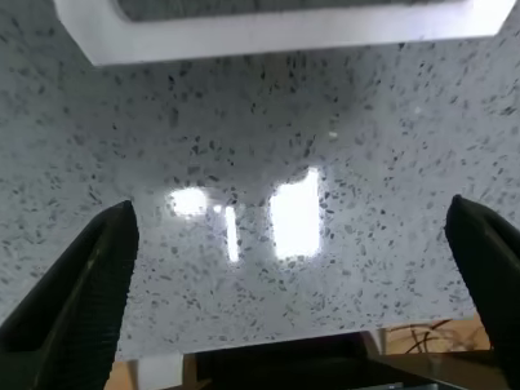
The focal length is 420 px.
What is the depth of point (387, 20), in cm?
13.1
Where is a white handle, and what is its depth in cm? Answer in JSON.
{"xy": [116, 40], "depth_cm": 12.4}
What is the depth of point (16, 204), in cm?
17.2
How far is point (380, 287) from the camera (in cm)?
20.7
